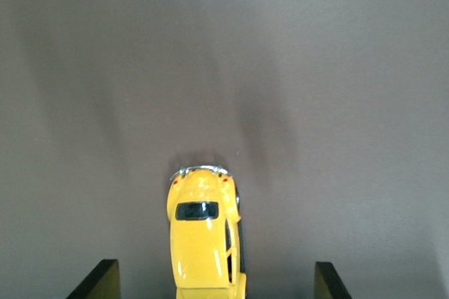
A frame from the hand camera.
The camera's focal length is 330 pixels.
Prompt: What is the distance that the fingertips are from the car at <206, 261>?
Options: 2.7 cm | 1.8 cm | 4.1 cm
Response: 4.1 cm

